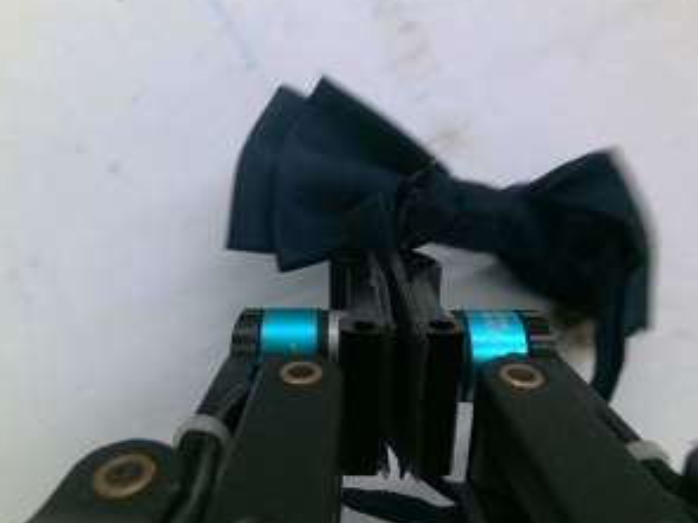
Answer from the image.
Looking at the point at (173, 358) and the point at (128, 159), what sits nearer the lens is the point at (173, 358).
Measured point to point, the point at (192, 209) and the point at (358, 438) are 107 mm apart.
The photo places the point at (339, 211) at a depth of 112 mm.
By my estimate, the point at (128, 131) is 180 mm from the camera.
